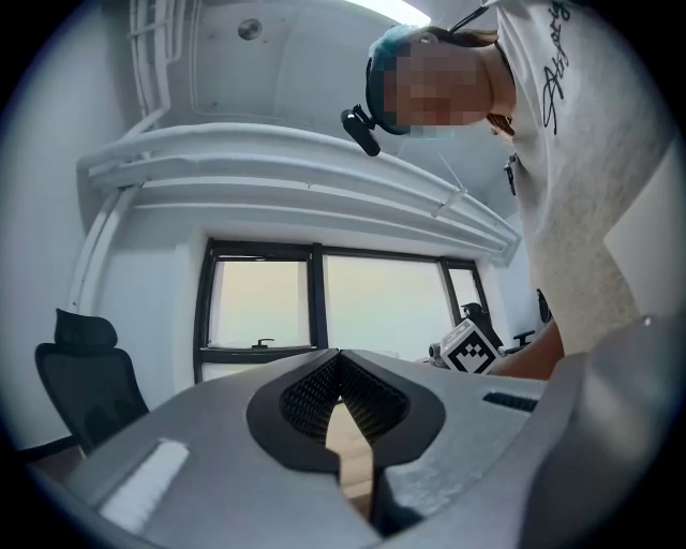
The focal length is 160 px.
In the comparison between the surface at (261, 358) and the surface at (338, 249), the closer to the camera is the surface at (261, 358).
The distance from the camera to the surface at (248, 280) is 1.20 meters.
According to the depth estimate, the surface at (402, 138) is 1.76 meters from the camera.
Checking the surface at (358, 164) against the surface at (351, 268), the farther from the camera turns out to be the surface at (351, 268).
